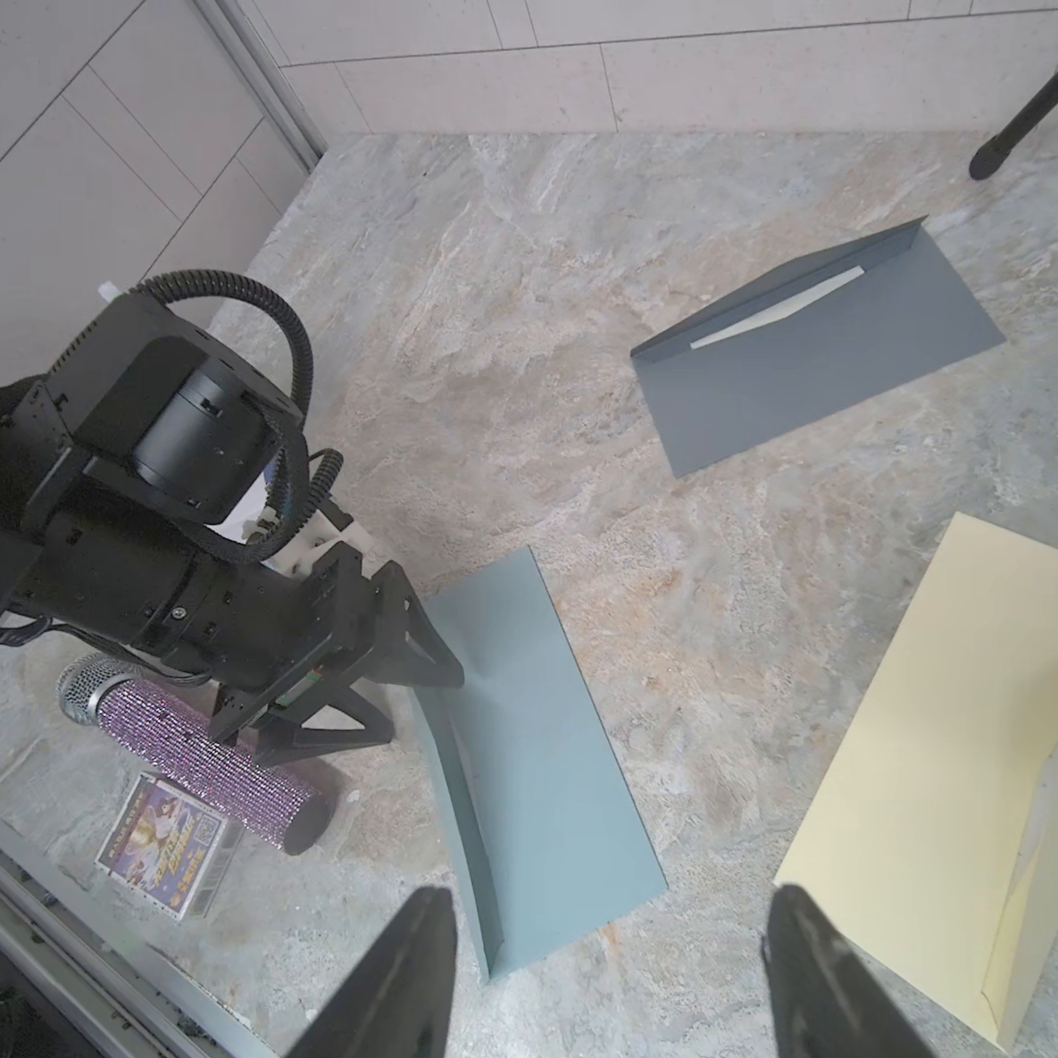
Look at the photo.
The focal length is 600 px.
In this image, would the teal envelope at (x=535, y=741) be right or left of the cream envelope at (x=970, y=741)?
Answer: Left.
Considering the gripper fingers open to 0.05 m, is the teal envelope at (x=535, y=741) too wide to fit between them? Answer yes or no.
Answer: Yes.
